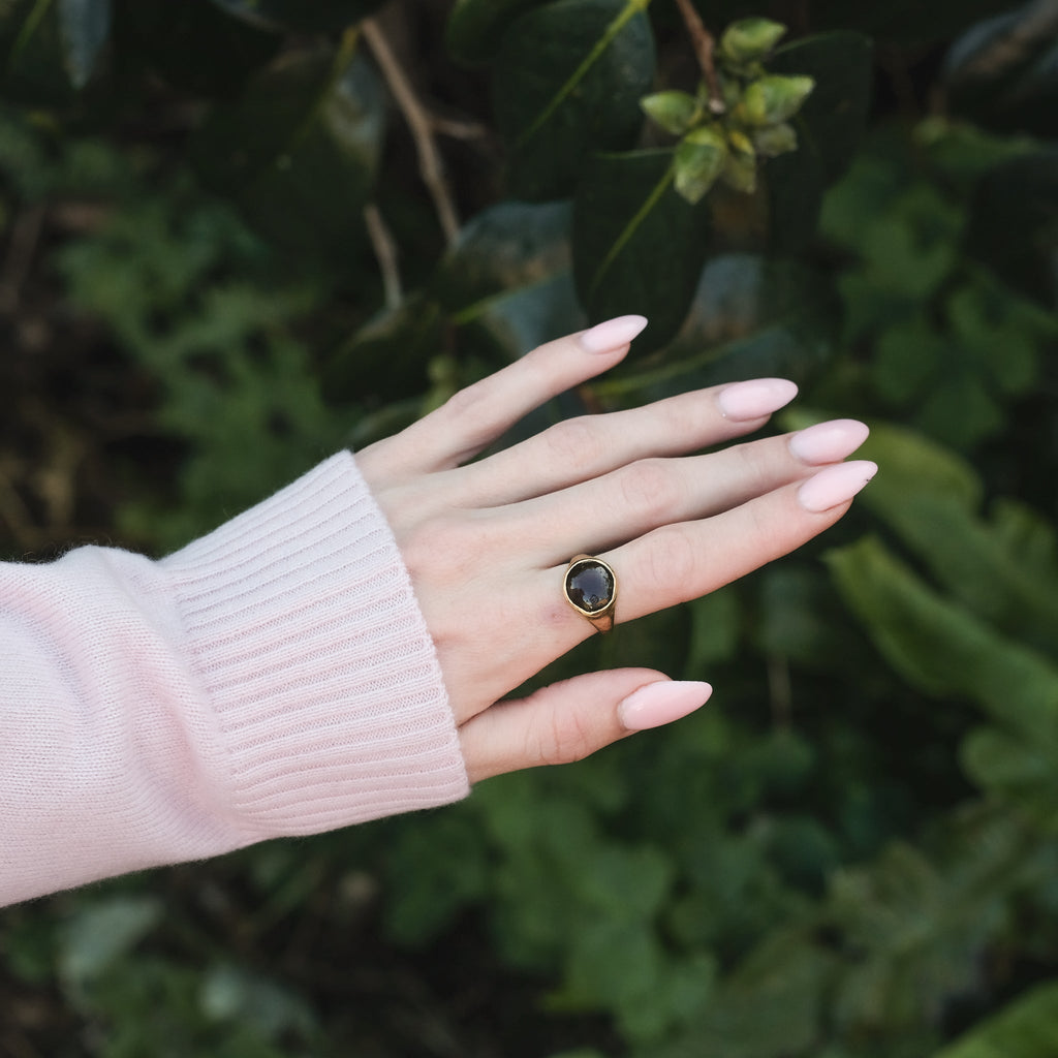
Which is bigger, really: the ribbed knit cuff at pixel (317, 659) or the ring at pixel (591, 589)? Probably the ribbed knit cuff.
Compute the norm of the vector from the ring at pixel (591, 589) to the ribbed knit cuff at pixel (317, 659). It comes to 7.8 cm.
